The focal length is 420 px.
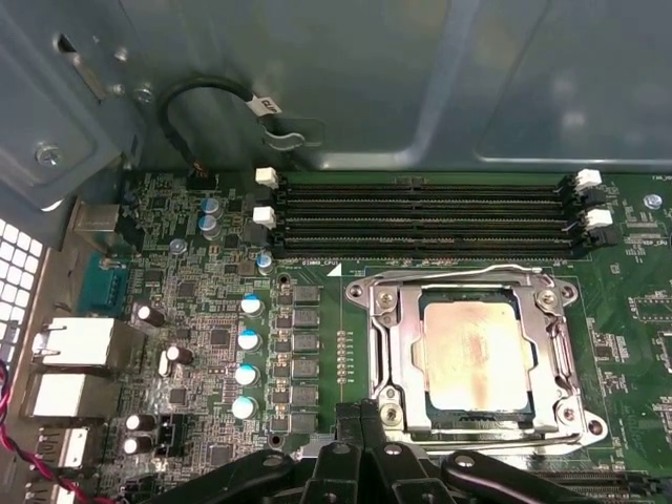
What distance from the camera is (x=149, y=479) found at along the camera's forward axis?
0.504 ft

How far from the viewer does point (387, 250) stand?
7.43 inches

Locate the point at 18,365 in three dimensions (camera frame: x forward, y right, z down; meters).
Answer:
(0.138, -0.106, 0.037)

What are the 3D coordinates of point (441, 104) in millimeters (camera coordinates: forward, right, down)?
(168, 44, -62)

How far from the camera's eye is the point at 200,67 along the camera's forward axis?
5.90 inches

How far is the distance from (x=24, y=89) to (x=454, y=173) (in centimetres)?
17.2

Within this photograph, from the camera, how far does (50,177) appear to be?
137 mm

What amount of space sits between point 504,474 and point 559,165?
16.0 cm

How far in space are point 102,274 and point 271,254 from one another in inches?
2.88

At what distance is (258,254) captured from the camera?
18.7 centimetres

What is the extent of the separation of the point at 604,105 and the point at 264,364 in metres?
0.175

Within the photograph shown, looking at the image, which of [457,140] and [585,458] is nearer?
[585,458]

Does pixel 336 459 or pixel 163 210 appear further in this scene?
pixel 163 210

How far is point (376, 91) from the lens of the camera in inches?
6.44

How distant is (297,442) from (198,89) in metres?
0.141

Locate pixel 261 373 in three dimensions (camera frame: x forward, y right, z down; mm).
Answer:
(171, -30, 48)

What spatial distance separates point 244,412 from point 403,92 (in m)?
0.138

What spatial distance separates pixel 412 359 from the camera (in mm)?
168

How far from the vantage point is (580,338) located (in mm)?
177

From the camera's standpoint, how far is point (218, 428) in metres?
0.163

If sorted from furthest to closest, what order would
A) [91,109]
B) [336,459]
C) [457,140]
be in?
[457,140] → [91,109] → [336,459]

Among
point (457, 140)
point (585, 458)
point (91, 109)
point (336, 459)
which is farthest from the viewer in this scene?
point (457, 140)

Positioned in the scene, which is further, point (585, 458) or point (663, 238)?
point (663, 238)
